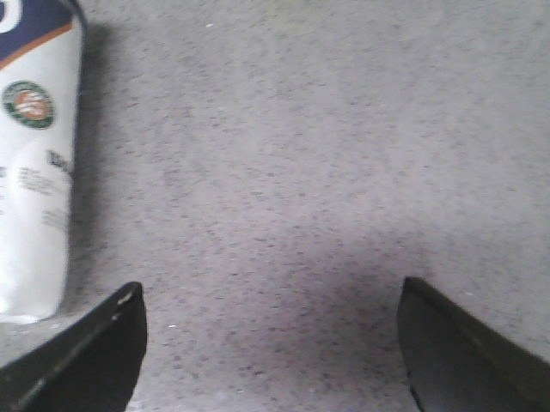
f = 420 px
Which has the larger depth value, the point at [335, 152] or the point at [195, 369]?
The point at [335, 152]
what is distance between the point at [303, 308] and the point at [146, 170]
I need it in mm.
145 mm
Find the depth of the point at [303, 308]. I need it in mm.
268 mm
